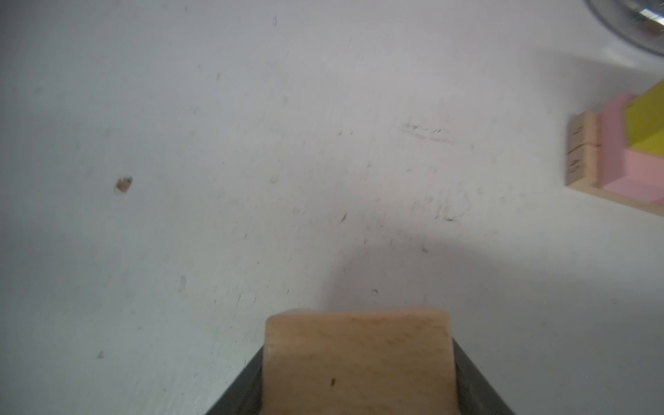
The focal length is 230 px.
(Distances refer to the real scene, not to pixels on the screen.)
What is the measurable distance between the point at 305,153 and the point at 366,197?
51 mm

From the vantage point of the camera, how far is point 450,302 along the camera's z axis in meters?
0.131

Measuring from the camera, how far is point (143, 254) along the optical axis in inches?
5.32

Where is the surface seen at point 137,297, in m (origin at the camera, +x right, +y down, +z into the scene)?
(-0.123, 0.040, 0.128)

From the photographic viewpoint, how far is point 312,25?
0.191m

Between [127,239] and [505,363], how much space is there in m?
0.224

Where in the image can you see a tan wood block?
[355,334]

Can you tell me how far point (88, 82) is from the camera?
170mm

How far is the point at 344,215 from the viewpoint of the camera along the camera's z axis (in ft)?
0.474

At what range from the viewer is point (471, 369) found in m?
0.072

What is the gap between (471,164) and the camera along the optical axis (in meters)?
0.157

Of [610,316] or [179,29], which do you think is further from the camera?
[179,29]

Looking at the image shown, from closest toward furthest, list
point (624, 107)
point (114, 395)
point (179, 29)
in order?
point (114, 395)
point (624, 107)
point (179, 29)

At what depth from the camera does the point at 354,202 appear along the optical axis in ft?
0.483

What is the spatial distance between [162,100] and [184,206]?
84 mm

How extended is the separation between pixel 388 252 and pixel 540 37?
218 mm

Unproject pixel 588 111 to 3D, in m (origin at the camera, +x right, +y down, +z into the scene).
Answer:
(0.171, -0.078, 0.172)

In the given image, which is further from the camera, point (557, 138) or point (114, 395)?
point (557, 138)
